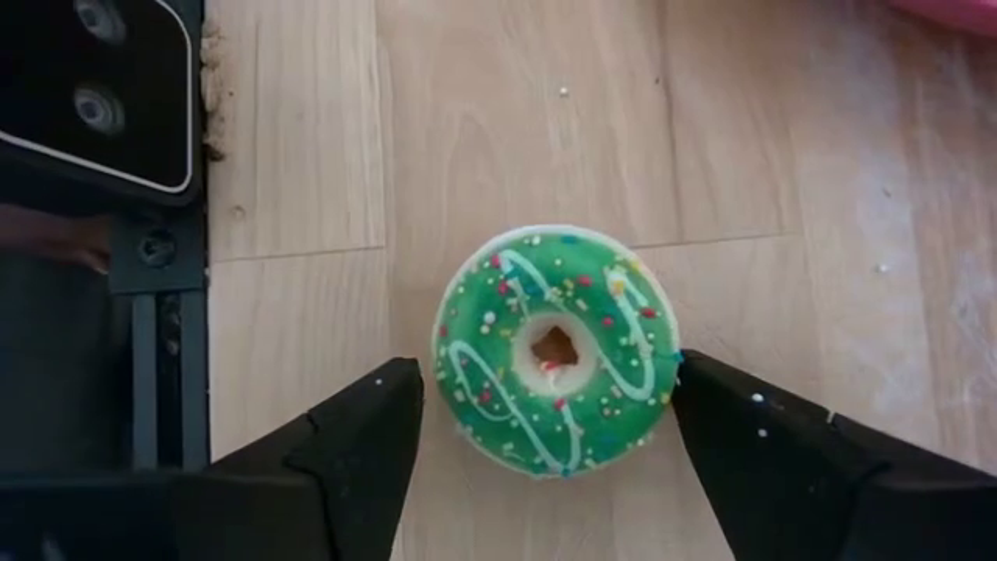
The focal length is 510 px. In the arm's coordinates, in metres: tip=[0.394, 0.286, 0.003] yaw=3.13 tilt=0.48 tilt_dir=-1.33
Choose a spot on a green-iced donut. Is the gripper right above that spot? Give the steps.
Green-iced donut: pixel (555, 349)
Going straight down, the gripper lands at: (549, 368)
Gap right in the picture ~ 0.001 m
Gap up in the picture ~ 0.004 m
Picture right, in the arm's axes = (cos(yaw), sin(yaw)) = (cos(3.13), sin(3.13)) = (-1.000, 0.012)
Picture up, in the arm's axes = (-sin(yaw), cos(yaw)) = (-0.012, -1.000)
Move = gap right * picture right + gap up * picture up = 0.001 * (-1.000, 0.012) + 0.004 * (-0.012, -1.000) = (-0.001, -0.004) m
New position = tip + move = (0.394, 0.286) + (-0.001, -0.004) = (0.393, 0.282) m
Length of the move = sqrt((-0.001)**2 + (-0.004)**2) = 0.004 m
Lined up (within 0.02 m)? 0.004 < 0.02, so yes
